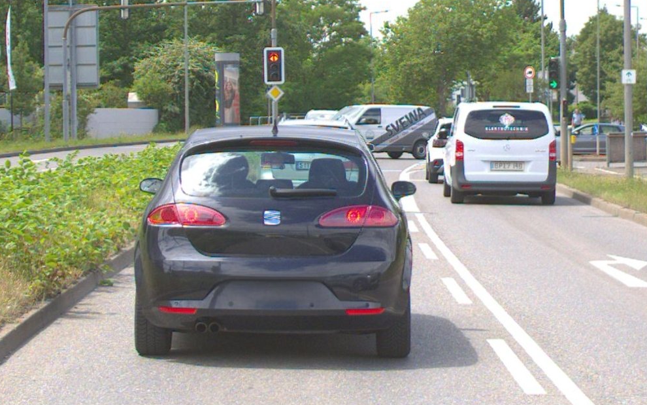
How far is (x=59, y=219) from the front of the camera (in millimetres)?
18770

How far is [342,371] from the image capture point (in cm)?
1347

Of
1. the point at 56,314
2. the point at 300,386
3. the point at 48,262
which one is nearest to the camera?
the point at 300,386

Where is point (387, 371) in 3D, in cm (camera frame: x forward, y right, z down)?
(1358, 39, 101)

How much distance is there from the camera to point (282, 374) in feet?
43.3

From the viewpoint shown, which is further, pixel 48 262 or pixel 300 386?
pixel 48 262

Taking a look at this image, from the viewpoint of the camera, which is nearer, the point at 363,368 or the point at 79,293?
the point at 363,368

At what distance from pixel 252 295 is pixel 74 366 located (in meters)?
1.24

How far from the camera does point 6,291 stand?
48.5 ft

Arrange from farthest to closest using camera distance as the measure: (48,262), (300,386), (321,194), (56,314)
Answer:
(48,262), (56,314), (321,194), (300,386)

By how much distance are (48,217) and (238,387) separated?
6.29m

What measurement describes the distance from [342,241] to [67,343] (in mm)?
2527

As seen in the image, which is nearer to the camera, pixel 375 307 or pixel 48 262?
pixel 375 307

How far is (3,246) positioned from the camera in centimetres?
1638

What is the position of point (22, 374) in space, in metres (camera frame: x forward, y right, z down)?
(13.01, -1.74, 0.99)

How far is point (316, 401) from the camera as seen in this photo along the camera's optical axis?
1201 centimetres

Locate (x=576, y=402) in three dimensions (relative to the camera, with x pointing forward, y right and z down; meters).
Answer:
(12.12, 1.37, 1.07)

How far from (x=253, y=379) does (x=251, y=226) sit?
884mm

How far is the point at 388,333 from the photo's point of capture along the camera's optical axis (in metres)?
13.1

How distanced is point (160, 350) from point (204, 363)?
0.34m

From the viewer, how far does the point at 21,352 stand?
1376cm

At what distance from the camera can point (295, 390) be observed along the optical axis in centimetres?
1264

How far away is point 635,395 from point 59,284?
525 centimetres
